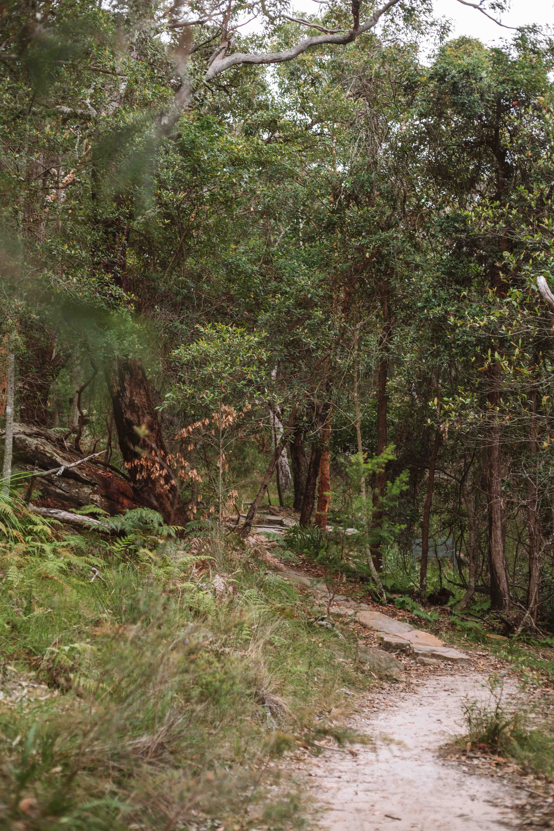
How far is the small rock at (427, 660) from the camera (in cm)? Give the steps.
Endpoints: (415, 659), (439, 663)
Actual size ≈ 30.0 cm
Apparent size = √((439 - 415)² + (663 - 659)²) = 24 px
Focal length ≈ 620 px
Depth = focal length · actual size / apparent size = 620 · 30.0 / 24 = 775.0 cm
